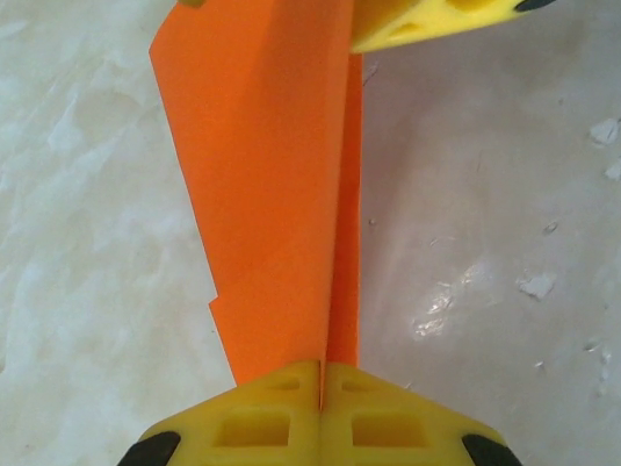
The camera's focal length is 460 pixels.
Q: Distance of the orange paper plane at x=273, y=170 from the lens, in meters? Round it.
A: Around 0.12 m.
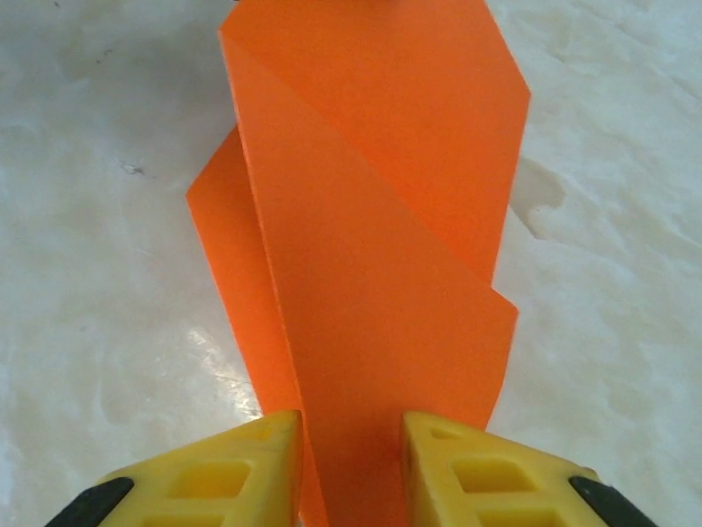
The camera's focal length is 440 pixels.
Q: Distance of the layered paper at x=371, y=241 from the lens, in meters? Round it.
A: Around 0.09 m.
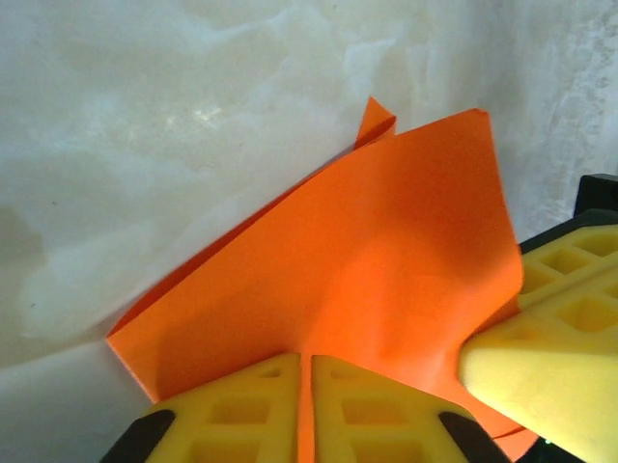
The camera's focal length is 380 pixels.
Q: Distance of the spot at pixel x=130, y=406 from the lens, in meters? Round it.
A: Around 0.07 m.
